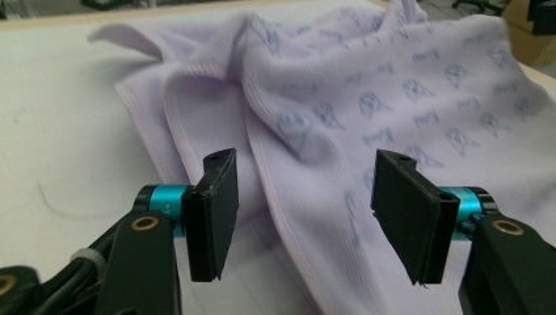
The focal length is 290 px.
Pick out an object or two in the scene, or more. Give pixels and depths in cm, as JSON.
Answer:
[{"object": "towel", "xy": [394, 99], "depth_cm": 21.4}]

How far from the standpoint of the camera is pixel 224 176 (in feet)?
0.269

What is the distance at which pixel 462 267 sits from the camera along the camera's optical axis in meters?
0.150

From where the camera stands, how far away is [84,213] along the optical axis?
140 millimetres

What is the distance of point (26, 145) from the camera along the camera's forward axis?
16.4 centimetres

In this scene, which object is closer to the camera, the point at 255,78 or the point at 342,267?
the point at 342,267

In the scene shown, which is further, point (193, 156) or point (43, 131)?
point (43, 131)

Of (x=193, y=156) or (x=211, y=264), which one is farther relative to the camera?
(x=193, y=156)

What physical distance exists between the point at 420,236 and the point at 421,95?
181 mm

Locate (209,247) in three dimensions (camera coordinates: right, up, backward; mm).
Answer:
(-18, -23, -72)

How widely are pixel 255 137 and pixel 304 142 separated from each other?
0.025 meters

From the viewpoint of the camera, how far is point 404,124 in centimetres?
20.1

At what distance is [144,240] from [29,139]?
0.524 feet

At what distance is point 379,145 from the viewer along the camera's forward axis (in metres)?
0.187

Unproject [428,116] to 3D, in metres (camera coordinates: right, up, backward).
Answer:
(0.111, 0.031, -0.210)

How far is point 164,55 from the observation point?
202 mm

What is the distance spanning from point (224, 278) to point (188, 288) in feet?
0.053

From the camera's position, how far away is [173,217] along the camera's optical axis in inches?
3.00
